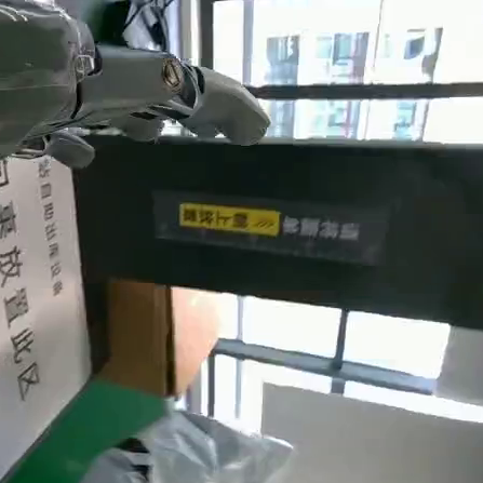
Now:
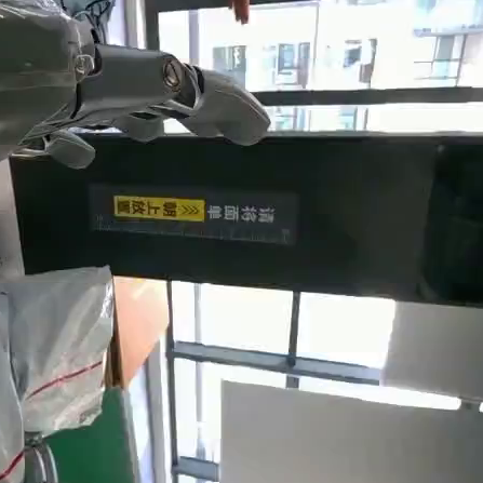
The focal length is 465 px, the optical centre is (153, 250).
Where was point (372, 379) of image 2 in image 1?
[423, 389]
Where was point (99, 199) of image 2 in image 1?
[164, 207]
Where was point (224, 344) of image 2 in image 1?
[266, 344]
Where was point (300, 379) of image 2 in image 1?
[346, 384]
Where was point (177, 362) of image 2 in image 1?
[218, 359]
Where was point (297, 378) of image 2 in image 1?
[343, 383]
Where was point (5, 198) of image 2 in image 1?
[65, 202]
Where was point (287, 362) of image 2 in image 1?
[333, 366]
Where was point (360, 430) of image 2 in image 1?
[408, 441]
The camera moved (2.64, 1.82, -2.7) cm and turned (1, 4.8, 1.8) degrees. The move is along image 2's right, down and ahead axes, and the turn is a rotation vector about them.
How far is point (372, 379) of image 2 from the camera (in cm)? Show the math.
Same point in image 1: (423, 389)
Lens distortion: small
Without the rotation = (423, 389) rotated by (-1, -4.8, -1.8) degrees = (379, 384)
Parallax in x = 379 - 372 = 7 px, too small to triangulate
Depth by eye ≈ 238.1 cm
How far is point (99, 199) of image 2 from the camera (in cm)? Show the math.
Same point in image 1: (164, 207)
Lens distortion: small
Without the rotation = (164, 207) rotated by (-1, -4.8, -1.8) degrees = (124, 215)
Parallax in x = 124 - 99 = 25 px
Pixels from centre = 124 - 153 = -29 px
Depth = (focal length * move right - pixels from centre * move ahead) / parallax = (465 * 2.64 - (-29) * (-2.7)) / 25 = (1227.6 - 78.3) / 25 = 1149.3 / 25 = 46.0 cm
